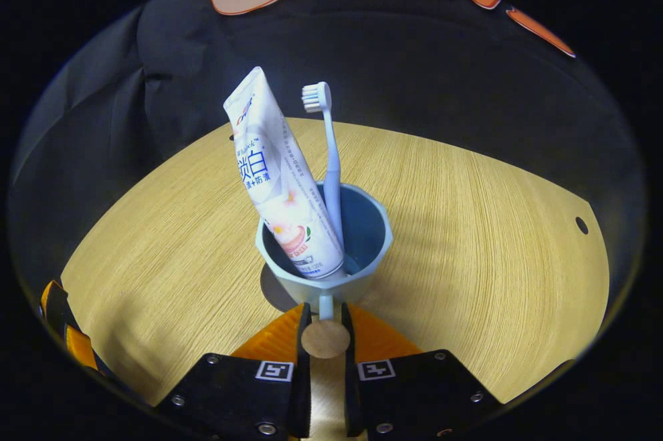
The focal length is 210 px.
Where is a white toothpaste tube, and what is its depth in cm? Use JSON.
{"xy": [277, 180], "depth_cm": 10.5}
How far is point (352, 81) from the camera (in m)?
0.345
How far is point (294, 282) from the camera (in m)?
0.108
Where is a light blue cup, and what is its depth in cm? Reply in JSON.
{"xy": [366, 228], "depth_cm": 15.3}
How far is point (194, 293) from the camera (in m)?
0.193
